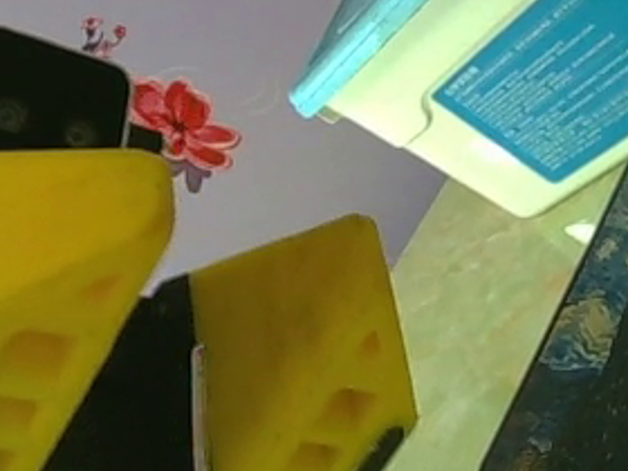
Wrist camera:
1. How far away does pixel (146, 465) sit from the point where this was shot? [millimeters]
178 mm
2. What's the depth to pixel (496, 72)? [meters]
0.524 m
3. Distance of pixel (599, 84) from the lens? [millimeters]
514 mm
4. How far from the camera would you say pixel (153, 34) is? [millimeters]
805 mm
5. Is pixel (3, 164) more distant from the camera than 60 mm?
Yes
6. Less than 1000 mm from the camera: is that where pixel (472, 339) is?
Yes
